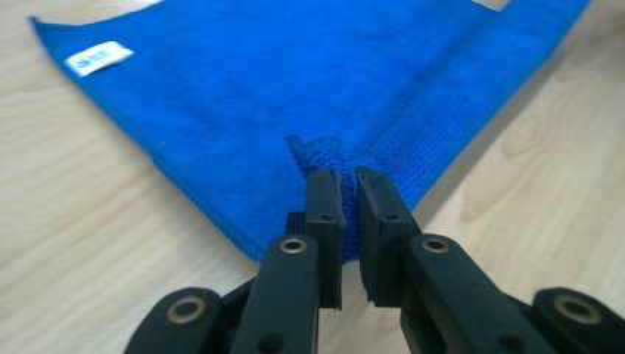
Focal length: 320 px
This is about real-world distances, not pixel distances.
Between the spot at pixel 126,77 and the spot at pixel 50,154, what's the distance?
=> Around 2.5 inches.
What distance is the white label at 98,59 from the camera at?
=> Around 8.1 inches.
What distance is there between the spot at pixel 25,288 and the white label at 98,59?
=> Around 5.7 inches.
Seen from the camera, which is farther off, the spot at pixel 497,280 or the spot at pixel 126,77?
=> The spot at pixel 126,77.
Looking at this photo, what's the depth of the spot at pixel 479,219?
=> Around 6.4 inches.
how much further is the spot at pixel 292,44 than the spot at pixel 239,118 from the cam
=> Around 1.7 inches.
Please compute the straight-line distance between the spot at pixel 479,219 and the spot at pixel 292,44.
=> Around 6.5 inches.
